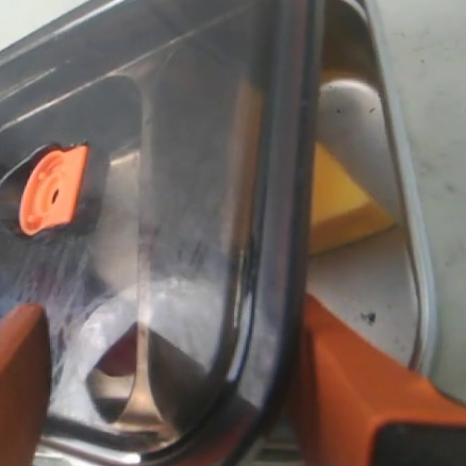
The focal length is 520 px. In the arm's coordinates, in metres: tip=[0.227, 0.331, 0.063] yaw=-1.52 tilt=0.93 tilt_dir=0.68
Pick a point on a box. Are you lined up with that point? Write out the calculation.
Box: pixel (406, 231)
Spot straight below the gripper: (168, 344)
Error right in the image ≈ 0.037 m
Error up in the image ≈ 0.040 m
Image right, in the arm's axes = (cos(yaw), sin(yaw)) = (cos(-1.52), sin(-1.52)) = (0.051, -0.999)
Image up, in the arm's axes = (-sin(yaw), cos(yaw)) = (0.999, 0.051)
Move = error right × image right + error up × image up = 0.037 × (0.051, -0.999) + 0.040 × (0.999, 0.051) = (0.042, -0.035) m
Target = tip + move = (0.227, 0.331) + (0.042, -0.035) = (0.269, 0.296) m
Distance to move = √(0.042² + (-0.035)²) = 0.055 m
Lined up (within 0.02 m)? 0.055 ≥ 0.02, so no
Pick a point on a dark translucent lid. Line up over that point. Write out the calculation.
Dark translucent lid: pixel (143, 155)
Spot straight below the gripper: (168, 344)
Error right in the image ≈ -0.015 m
Error up in the image ≈ 0.054 m
Image right, in the arm's axes = (cos(yaw), sin(yaw)) = (cos(-1.52), sin(-1.52)) = (0.051, -0.999)
Image up, in the arm's axes = (-sin(yaw), cos(yaw)) = (0.999, 0.051)
Move = error right × image right + error up × image up = -0.015 × (0.051, -0.999) + 0.054 × (0.999, 0.051) = (0.053, 0.018) m
Target = tip + move = (0.227, 0.331) + (0.053, 0.018) = (0.280, 0.349) m
Distance to move = √(0.053² + 0.018²) = 0.056 m
Lined up before the move (within 0.02 m)? 0.056 ≥ 0.02, so no
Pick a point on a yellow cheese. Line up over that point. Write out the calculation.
Yellow cheese: pixel (338, 206)
Spot straight below the gripper: (168, 344)
Error right in the image ≈ 0.022 m
Error up in the image ≈ 0.046 m
Image right, in the arm's axes = (cos(yaw), sin(yaw)) = (cos(-1.52), sin(-1.52)) = (0.051, -0.999)
Image up, in the arm's axes = (-sin(yaw), cos(yaw)) = (0.999, 0.051)
Move = error right × image right + error up × image up = 0.022 × (0.051, -0.999) + 0.046 × (0.999, 0.051) = (0.047, -0.020) m
Target = tip + move = (0.227, 0.331) + (0.047, -0.020) = (0.274, 0.311) m
Distance to move = √(0.047² + (-0.020)²) = 0.051 m
Lined up before the move (within 0.02 m)? 0.051 ≥ 0.02, so no
